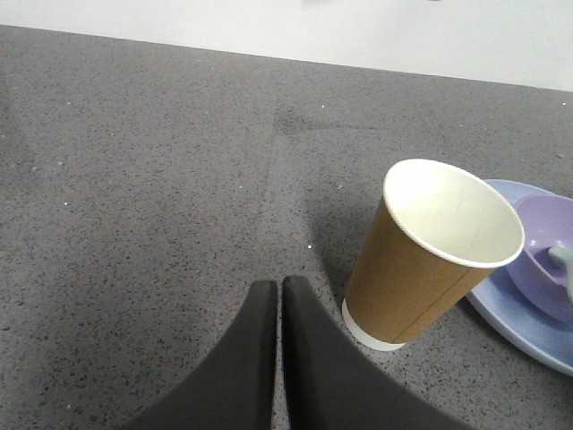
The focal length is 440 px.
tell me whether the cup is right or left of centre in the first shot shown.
right
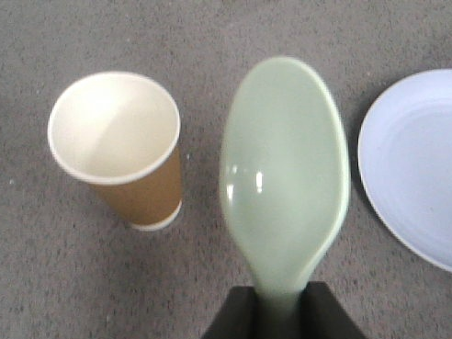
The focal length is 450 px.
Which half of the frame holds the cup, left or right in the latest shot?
left
